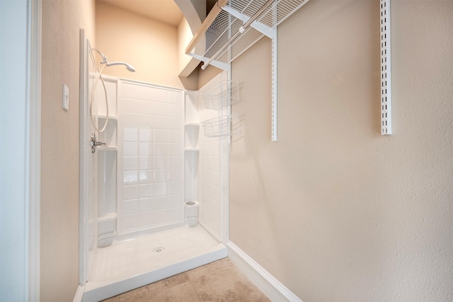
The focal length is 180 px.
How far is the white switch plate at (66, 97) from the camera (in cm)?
96.9
